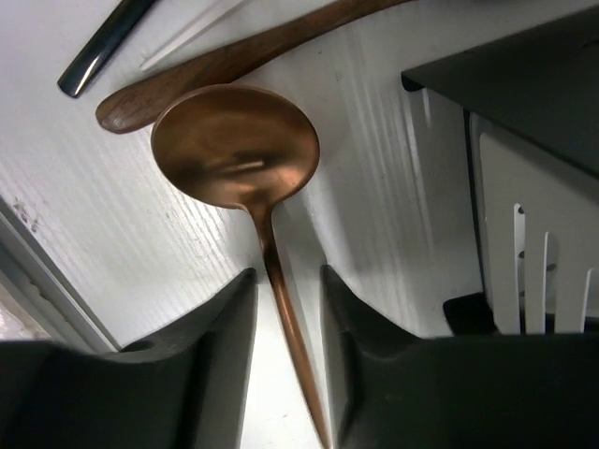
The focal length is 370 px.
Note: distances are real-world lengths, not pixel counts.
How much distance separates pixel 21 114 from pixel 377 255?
5.21 inches

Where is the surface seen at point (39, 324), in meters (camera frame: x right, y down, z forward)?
(-0.115, 0.043, 0.160)

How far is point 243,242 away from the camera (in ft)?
0.47

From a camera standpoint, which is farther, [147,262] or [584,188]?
[147,262]

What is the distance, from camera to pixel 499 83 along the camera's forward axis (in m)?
0.08

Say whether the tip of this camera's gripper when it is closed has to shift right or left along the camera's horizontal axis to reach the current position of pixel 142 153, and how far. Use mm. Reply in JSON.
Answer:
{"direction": "left", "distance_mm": 48}

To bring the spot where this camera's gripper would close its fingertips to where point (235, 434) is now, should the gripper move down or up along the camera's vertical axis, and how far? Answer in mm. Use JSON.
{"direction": "down", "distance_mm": 34}

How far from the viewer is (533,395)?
0.03 metres

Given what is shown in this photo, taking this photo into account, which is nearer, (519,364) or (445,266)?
(519,364)

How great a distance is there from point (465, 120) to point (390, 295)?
0.251 ft

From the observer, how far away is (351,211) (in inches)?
5.41

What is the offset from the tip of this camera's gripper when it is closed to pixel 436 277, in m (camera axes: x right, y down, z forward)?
(0.062, 0.002, 0.006)

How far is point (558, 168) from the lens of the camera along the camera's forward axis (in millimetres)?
70

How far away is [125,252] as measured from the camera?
14.4 centimetres

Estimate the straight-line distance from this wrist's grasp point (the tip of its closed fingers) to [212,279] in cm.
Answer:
3.1

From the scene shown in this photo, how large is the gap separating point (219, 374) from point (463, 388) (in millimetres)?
58

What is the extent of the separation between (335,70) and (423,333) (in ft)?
0.40

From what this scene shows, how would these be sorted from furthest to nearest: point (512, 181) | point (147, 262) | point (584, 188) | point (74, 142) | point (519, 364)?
point (147, 262)
point (74, 142)
point (512, 181)
point (584, 188)
point (519, 364)

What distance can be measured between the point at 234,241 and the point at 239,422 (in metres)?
0.06

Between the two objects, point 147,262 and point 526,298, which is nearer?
point 526,298

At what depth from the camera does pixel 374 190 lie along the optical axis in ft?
0.44

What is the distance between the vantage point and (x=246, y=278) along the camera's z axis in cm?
12.6

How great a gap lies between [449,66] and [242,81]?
0.06 metres

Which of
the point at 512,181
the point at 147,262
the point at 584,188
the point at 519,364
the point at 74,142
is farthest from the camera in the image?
the point at 147,262

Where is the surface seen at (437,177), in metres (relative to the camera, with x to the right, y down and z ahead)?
(0.049, -0.018, 0.131)

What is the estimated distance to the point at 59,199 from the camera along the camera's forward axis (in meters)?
0.13

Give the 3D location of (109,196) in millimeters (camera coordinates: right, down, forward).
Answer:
(-68, -11, 131)
